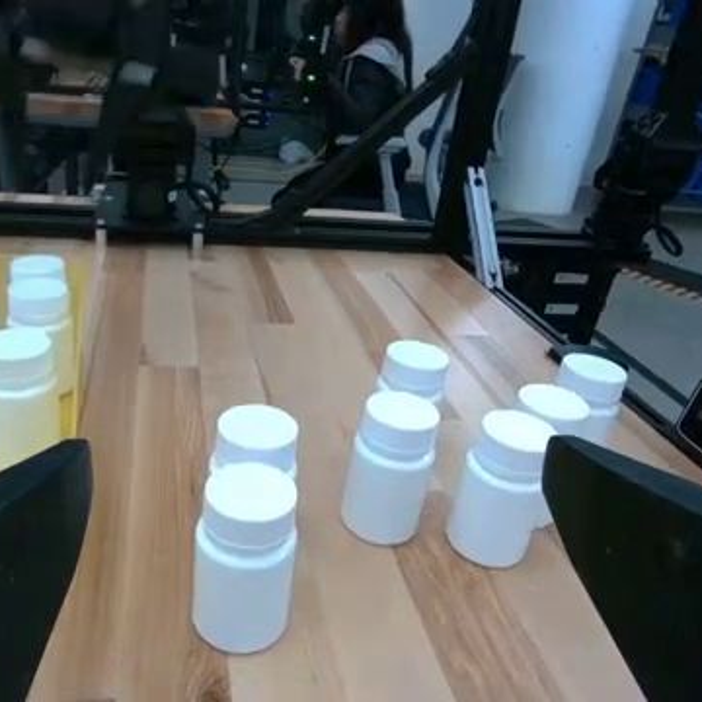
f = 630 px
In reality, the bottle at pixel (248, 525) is 3.8 centimeters wide.
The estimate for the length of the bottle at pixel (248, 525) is 7.8 centimeters.
